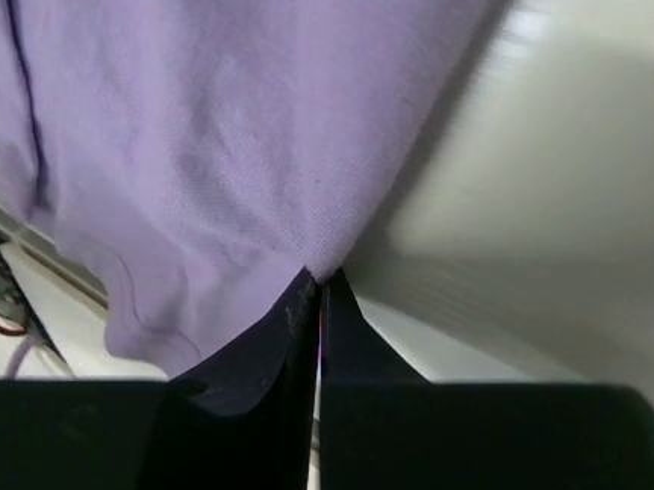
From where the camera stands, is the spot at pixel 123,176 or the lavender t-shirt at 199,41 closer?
The lavender t-shirt at 199,41
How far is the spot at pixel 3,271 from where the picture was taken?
Approx. 31.5 centimetres
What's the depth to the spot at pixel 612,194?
Approx. 9.1 centimetres
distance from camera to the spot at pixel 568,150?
Approx. 9.1 centimetres
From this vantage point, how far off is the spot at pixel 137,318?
Approx. 23.4 centimetres
